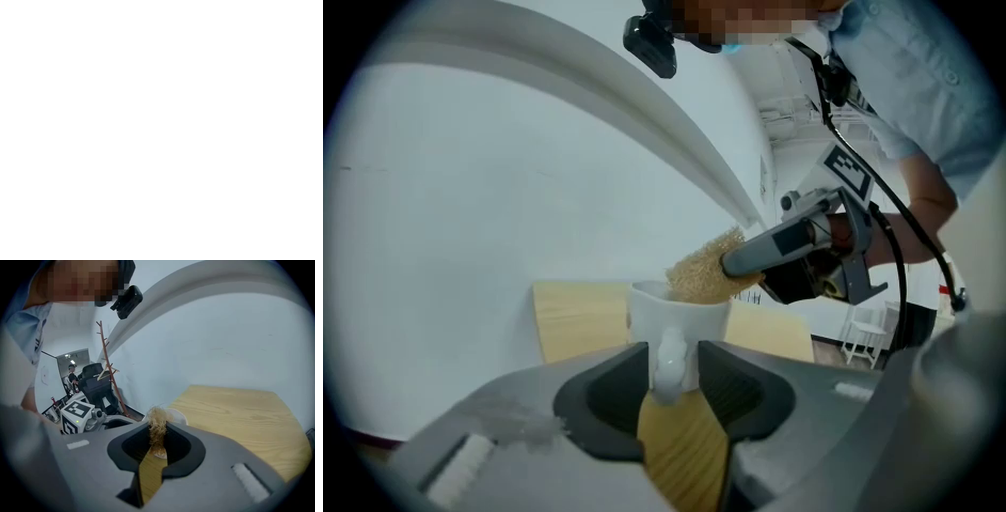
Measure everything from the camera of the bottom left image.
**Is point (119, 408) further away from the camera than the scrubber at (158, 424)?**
yes

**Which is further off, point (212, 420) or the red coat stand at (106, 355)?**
The farther one is the red coat stand at (106, 355).

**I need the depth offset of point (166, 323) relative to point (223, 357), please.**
by 13.1 cm

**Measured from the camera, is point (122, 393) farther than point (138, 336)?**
yes

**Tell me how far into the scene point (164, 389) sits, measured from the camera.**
It's 72.8 cm away.

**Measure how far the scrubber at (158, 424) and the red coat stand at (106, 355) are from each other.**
Roughly 106.0 cm.

